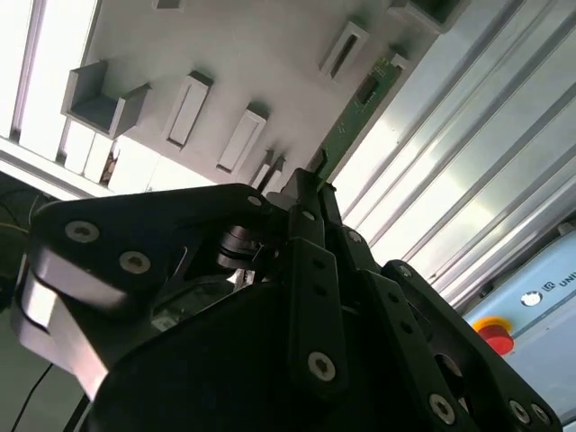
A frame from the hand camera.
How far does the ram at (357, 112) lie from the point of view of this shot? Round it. Roughly 0.17 metres.
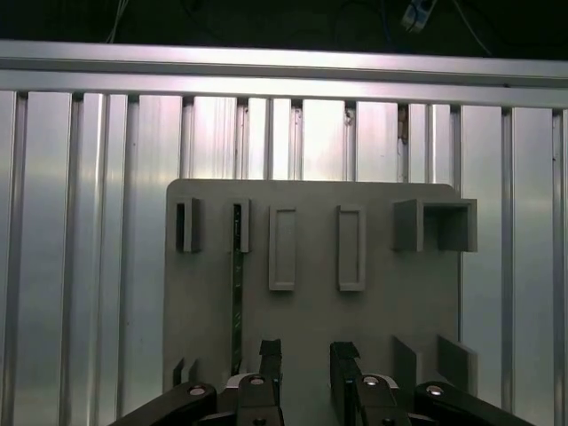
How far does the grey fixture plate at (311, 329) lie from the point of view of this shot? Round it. Roughly 0.24 metres.
